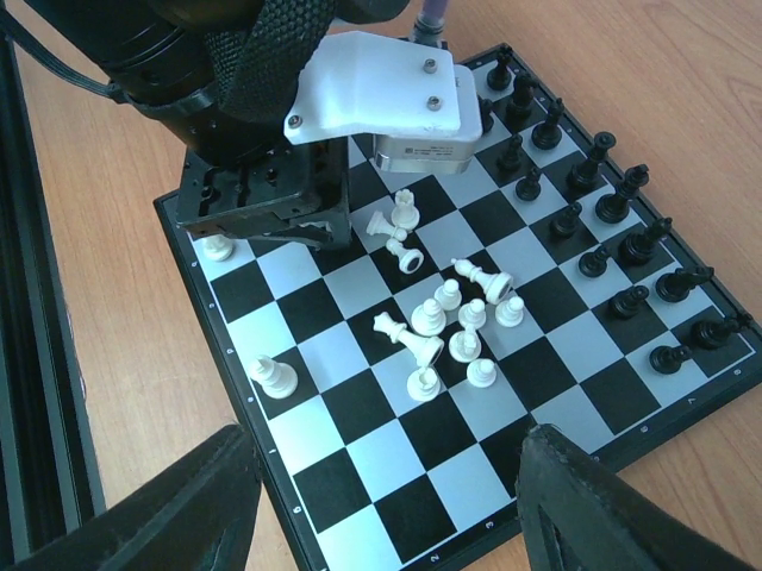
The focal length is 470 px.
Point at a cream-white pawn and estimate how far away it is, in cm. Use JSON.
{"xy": [495, 284], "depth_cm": 26.0}
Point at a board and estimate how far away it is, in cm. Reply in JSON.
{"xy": [385, 481], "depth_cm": 24.1}
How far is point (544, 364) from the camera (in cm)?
25.9
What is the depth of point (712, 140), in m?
0.329
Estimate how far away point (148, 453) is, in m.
0.268
